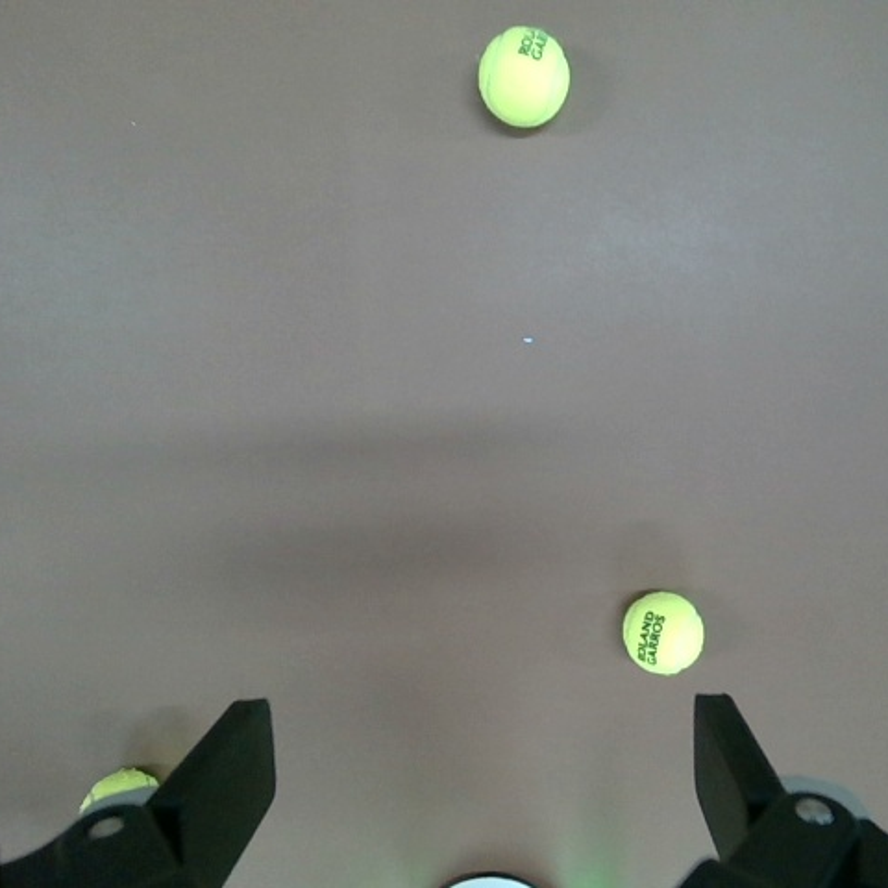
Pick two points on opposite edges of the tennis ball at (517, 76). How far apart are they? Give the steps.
Actual size ≈ 6.7 cm
Edges: (478, 76), (568, 76)
Size in the image = 568 - 478 = 90 px
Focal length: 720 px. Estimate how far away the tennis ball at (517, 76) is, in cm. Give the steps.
Distance from the camera = focal length * actual size / size in the image = 720 * 6.7 / 90 = 53.6 cm
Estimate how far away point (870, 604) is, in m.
0.644
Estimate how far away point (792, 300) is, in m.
0.596
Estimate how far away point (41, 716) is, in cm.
67.2
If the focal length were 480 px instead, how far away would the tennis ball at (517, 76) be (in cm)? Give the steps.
Distance from the camera = focal length * actual size / size in the image = 480 * 6.7 / 90 = 35.7 cm
